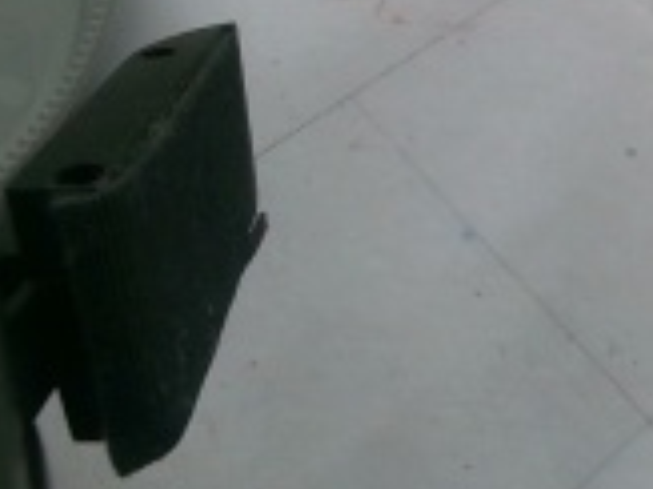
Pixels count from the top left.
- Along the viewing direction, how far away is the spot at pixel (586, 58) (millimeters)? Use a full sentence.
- From where the picture was taken, the spot at pixel (586, 58) is about 189 millimetres away.
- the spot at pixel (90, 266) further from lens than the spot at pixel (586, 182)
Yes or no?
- No
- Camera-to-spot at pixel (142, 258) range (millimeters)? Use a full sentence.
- The spot at pixel (142, 258) lies at roughly 82 millimetres from the camera.
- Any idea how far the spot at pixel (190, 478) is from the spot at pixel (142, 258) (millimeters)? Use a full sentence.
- A straight line from the spot at pixel (190, 478) to the spot at pixel (142, 258) would be 91 millimetres long.
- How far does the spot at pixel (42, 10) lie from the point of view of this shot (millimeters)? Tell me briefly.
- The spot at pixel (42, 10) sits 213 millimetres from the camera.
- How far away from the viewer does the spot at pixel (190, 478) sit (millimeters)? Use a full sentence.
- The range from the camera to the spot at pixel (190, 478) is 164 millimetres.
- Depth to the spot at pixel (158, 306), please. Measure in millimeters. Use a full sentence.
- In this image, the depth of the spot at pixel (158, 306) is roughly 85 millimetres.
